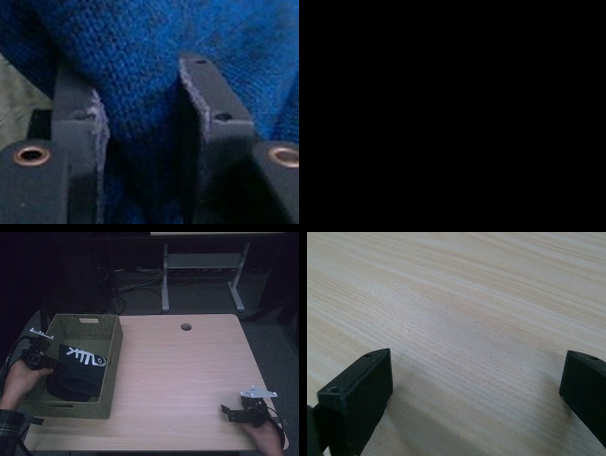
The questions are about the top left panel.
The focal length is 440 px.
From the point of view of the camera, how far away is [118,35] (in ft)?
0.287

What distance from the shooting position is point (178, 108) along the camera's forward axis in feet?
0.311

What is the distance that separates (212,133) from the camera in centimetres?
7.9

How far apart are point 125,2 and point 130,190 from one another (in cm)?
4.0

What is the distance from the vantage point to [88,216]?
83 millimetres

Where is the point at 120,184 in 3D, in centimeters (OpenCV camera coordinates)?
(-0.6, 1.5, 9.8)

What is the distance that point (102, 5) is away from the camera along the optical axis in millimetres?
86

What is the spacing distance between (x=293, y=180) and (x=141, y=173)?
3.4 centimetres

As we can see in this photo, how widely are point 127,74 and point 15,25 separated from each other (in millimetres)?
33

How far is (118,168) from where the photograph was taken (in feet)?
0.321

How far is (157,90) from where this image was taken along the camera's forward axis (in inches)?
3.63

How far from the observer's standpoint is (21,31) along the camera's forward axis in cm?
10.2

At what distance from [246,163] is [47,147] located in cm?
3.3

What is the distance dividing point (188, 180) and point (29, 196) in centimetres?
3.5

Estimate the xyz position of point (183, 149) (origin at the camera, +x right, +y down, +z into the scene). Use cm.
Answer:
(0.6, 0.7, 9.1)

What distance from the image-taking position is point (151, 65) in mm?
91

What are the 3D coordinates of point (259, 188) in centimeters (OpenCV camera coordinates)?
(1.6, 1.1, 7.2)
